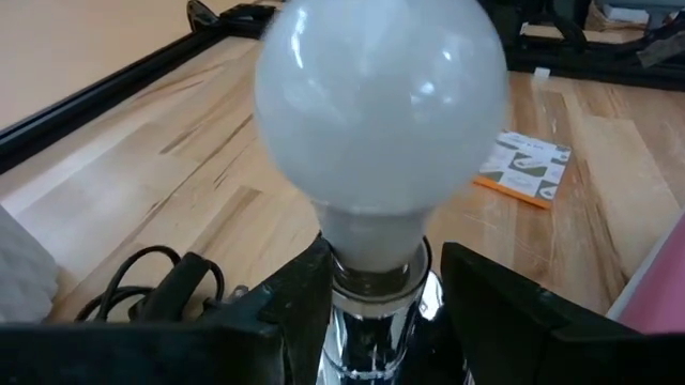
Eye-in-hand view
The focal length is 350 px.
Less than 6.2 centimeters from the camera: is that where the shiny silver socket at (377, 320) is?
no
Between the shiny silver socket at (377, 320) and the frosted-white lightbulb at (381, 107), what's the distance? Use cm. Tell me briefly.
Approximately 8.0 centimeters.
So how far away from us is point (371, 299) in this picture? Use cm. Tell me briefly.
Somewhere near 10.7 centimeters.
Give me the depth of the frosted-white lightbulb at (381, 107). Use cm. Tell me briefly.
It's about 5.9 centimeters away.
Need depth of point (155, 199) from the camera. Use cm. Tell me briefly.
It's 24.7 centimeters away.
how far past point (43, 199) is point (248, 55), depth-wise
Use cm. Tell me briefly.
Estimated 19.2 centimeters.
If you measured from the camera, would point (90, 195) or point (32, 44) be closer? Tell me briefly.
Point (90, 195), it seems.
